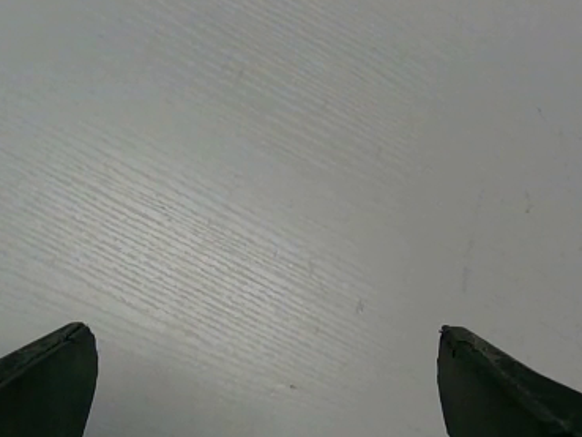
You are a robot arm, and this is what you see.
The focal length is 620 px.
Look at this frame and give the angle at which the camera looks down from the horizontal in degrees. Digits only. 67
